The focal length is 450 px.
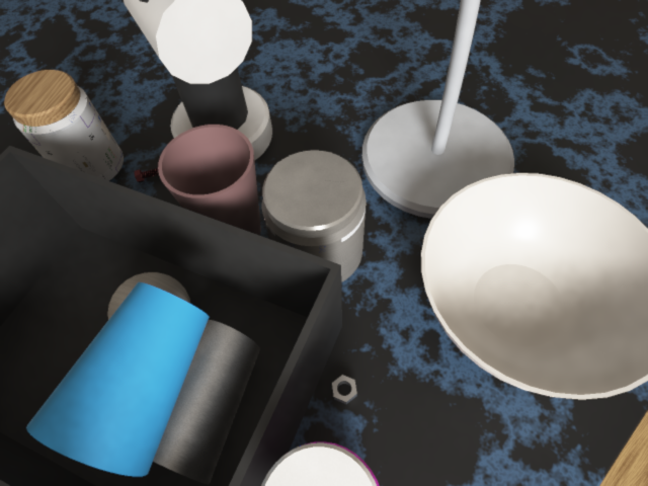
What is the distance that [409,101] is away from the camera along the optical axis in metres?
0.553

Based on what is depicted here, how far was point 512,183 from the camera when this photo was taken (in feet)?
1.338

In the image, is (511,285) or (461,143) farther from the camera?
(461,143)

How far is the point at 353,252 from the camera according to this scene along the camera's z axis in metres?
0.396

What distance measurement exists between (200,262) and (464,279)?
24.4 cm

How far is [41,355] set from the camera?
405mm

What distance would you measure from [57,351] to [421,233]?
1.183ft

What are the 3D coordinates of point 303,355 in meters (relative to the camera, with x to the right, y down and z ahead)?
(-0.013, 0.072, 0.288)

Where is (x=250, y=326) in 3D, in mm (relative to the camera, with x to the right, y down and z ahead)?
(-67, 76, 411)

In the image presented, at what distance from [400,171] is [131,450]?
35.1cm

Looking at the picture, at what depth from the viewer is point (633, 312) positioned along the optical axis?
0.369 metres

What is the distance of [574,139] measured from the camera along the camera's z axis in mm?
512

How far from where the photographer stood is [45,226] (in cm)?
43.1

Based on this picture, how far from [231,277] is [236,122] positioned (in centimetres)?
17.9

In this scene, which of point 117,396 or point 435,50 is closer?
point 117,396

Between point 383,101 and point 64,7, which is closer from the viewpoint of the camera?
point 383,101

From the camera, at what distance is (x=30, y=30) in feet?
2.161
